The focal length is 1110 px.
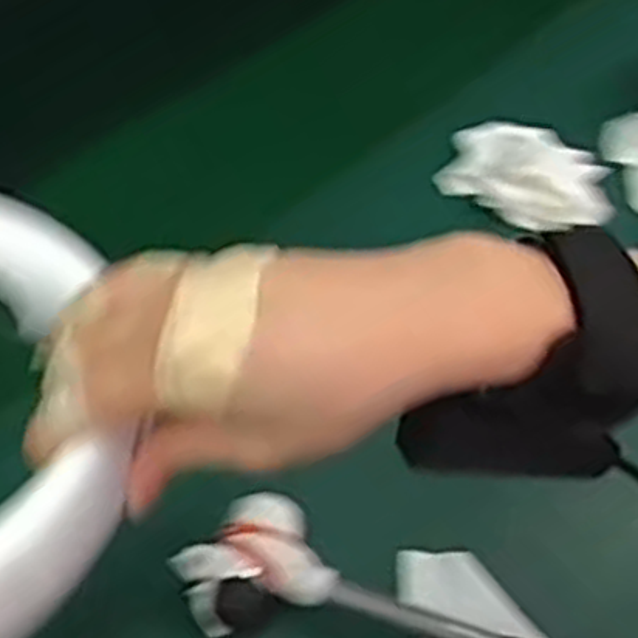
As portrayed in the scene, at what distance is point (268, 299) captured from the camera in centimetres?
33.8

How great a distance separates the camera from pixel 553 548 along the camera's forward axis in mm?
519

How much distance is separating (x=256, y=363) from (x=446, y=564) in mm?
202

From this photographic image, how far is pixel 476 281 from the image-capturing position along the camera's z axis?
0.34 meters

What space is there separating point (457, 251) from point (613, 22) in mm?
490

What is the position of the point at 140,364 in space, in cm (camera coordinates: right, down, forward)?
(-5.6, 1.4, 34.3)

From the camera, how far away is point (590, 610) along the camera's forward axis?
52.3 cm

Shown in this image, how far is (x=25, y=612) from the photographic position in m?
0.33

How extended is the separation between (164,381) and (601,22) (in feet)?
1.79

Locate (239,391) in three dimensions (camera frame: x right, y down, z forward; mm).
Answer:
(-24, 22, 334)

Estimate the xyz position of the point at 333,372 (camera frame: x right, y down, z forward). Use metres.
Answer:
(0.004, 0.016, 0.334)

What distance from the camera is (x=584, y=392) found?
34.7 centimetres

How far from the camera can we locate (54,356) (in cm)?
35.9

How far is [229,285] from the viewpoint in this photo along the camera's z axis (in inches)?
13.64

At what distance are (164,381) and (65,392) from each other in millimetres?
36

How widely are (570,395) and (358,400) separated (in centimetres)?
6.4

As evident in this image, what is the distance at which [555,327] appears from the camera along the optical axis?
34.2 centimetres

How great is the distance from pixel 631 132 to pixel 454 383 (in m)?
0.47
